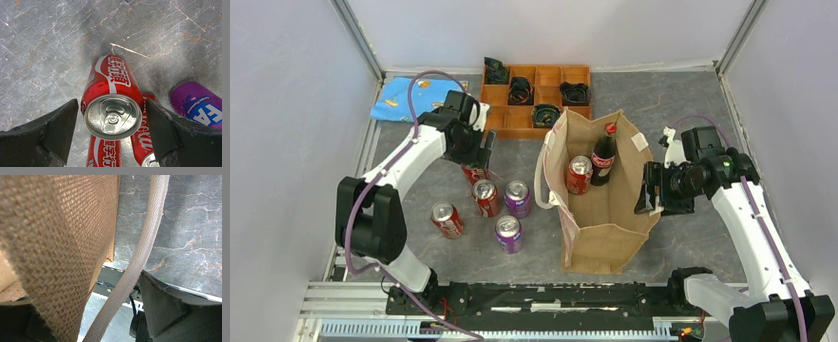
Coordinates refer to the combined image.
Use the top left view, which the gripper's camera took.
### What distance is the upright red can seen at (112,101) from the robot's fingertips?
[A] 0.6 inches [B] 1.3 inches
[B]

